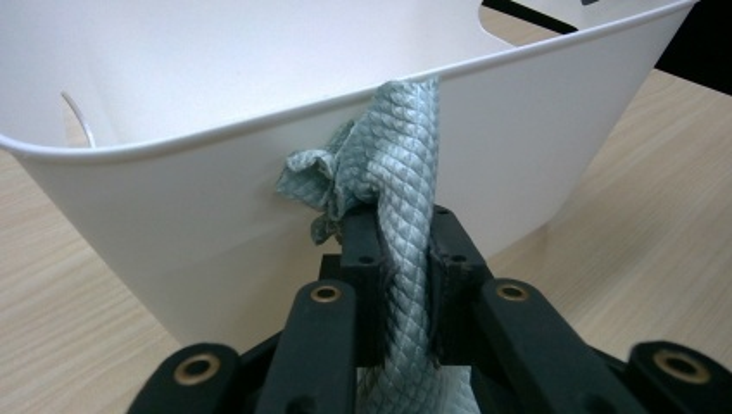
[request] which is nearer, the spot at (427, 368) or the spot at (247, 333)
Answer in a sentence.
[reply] Looking at the spot at (427, 368) and the spot at (247, 333), what sits nearer the lens is the spot at (427, 368).
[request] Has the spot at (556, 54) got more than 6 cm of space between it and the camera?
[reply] yes
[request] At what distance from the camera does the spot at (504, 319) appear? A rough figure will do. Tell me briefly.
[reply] The depth of the spot at (504, 319) is 6 cm.
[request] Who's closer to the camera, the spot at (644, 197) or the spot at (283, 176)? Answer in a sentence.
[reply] Measured from the camera, the closer of the spot at (644, 197) and the spot at (283, 176) is the spot at (283, 176).
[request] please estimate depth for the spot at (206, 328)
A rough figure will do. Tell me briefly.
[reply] The spot at (206, 328) sits 12 cm from the camera.
